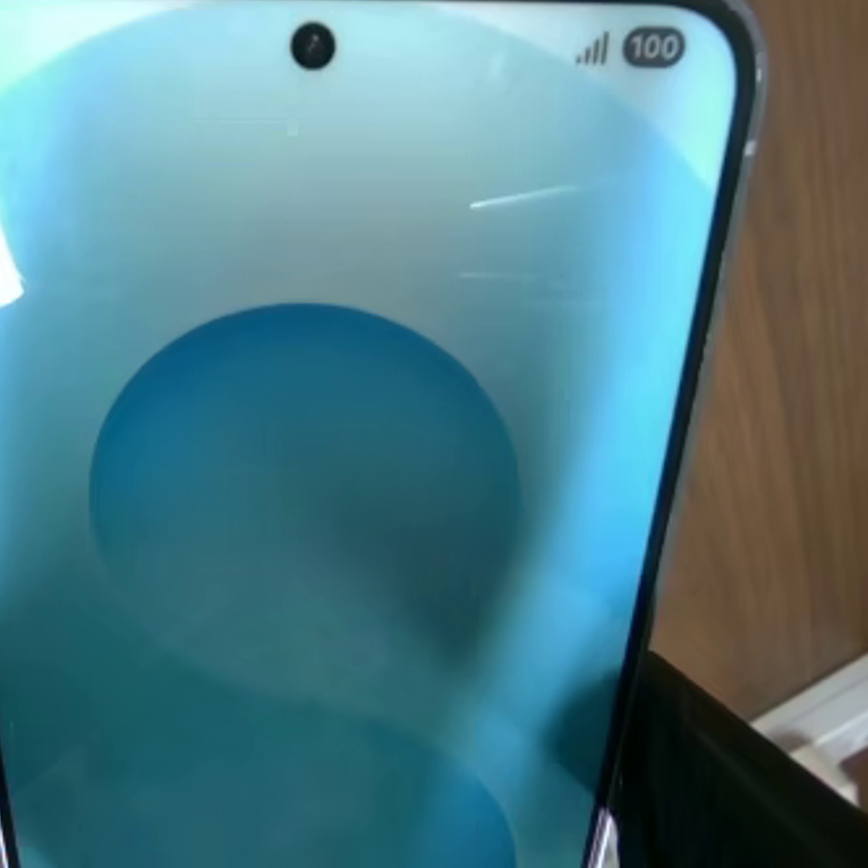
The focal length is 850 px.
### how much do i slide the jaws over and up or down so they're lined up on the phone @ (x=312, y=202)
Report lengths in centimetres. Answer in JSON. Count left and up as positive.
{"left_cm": -0.1, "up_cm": 5.6}

